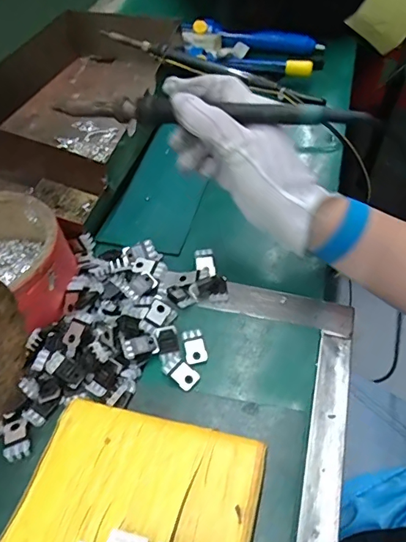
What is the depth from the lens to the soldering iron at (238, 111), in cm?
32.2
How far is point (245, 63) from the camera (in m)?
0.578
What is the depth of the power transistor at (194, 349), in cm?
34.8
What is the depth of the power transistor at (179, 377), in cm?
33.7
